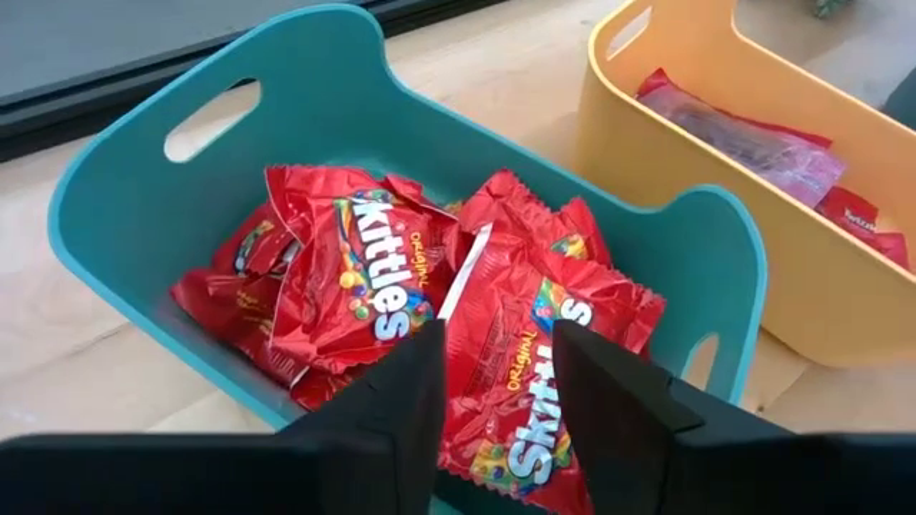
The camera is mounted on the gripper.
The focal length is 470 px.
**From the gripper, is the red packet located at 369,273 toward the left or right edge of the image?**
left

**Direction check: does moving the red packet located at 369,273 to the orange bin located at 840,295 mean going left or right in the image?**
right

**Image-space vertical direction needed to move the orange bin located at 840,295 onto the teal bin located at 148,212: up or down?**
up

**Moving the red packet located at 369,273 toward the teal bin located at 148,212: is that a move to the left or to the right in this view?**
left

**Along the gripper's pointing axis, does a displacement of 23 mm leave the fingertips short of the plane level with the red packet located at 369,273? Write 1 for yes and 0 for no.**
1

